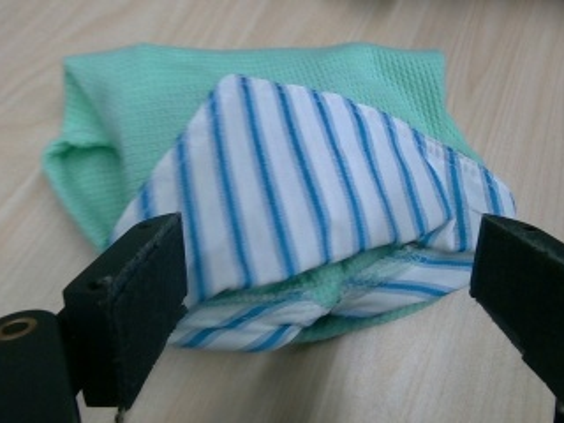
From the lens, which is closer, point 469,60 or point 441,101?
point 441,101

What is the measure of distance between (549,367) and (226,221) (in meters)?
0.09

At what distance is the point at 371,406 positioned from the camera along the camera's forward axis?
13.7 centimetres

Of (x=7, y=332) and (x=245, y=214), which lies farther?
(x=245, y=214)

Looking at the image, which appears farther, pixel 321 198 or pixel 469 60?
pixel 469 60

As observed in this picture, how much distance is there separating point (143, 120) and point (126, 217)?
0.168 ft

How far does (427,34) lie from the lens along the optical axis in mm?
214

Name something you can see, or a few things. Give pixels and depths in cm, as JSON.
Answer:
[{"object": "striped white-and-blue cloth", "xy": [311, 196], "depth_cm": 13.1}, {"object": "mint green cloth", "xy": [152, 97], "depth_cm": 15.4}]

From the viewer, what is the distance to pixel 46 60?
176mm

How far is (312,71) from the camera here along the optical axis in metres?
0.18

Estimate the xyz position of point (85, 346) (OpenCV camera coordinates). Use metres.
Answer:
(-0.033, 0.023, 0.065)

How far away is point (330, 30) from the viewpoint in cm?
20.6

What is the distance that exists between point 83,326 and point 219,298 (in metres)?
0.06

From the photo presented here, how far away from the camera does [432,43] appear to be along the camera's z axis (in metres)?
0.21

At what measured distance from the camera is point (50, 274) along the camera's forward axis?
0.14 meters

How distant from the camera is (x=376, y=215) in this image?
0.13 metres

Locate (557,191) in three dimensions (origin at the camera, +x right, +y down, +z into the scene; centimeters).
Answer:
(13.6, -1.0, 18.3)

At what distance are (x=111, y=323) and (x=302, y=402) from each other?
9.4cm
